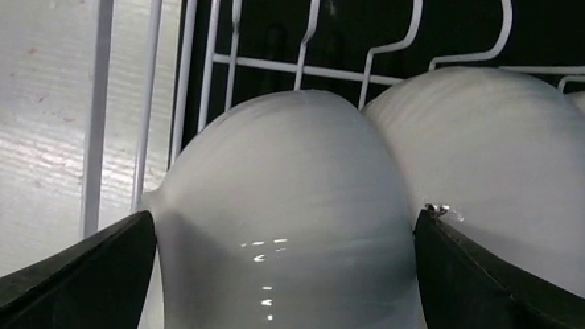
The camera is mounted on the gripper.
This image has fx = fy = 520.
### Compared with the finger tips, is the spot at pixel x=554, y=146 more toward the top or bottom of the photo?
top

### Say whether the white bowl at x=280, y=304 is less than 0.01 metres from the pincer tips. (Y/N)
N

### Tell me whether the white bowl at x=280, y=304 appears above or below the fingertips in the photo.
below

